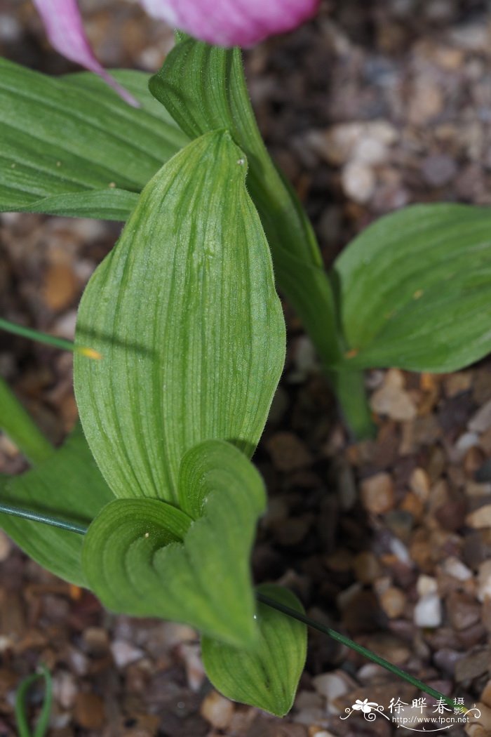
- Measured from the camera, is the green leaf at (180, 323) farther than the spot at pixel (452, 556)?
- no
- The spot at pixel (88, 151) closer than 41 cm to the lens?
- yes
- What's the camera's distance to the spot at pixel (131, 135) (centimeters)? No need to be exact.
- About 31 cm.
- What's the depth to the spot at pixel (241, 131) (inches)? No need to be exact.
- That's 11 in.
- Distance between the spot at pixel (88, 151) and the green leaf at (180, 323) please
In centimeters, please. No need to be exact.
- roughly 7 cm
